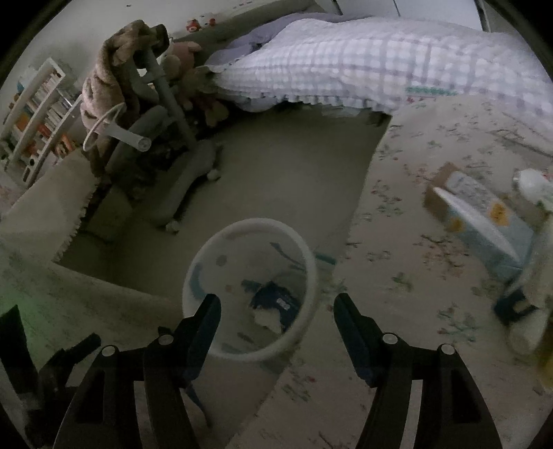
[request] Distance of the spot at pixel [161, 277] relative to the spot at pixel [190, 117]? I need it in metres. Number only.
[reply] 1.103
[request] how far away is the spot at pixel [101, 305] from the spot at pixel [277, 64]
I need it in metres. Number only.
[reply] 0.895
[request] Can you tell how far the spot at pixel [155, 245] is from the camera? I need it in metres. Number only.
[reply] 0.934
